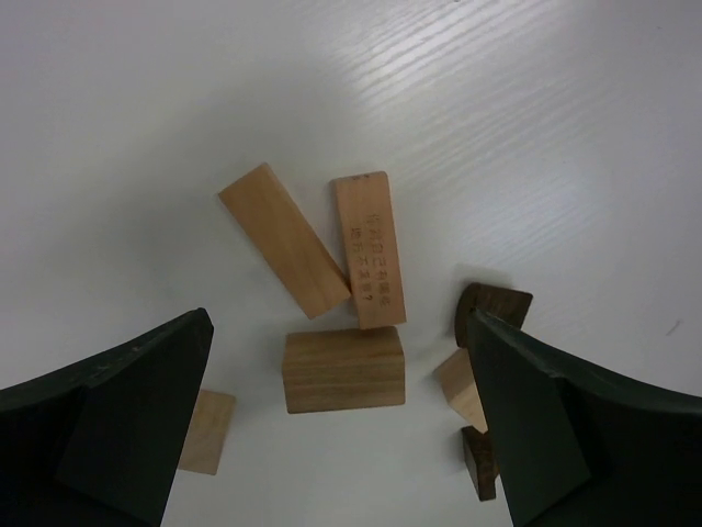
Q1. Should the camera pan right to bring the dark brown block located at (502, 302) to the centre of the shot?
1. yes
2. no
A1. 1

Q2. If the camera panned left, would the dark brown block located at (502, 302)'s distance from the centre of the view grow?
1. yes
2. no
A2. 1

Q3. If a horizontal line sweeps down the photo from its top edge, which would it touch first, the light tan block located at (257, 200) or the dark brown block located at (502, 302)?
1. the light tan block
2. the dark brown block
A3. 1

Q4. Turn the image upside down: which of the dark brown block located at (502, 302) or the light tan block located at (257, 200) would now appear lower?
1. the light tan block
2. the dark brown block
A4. 1

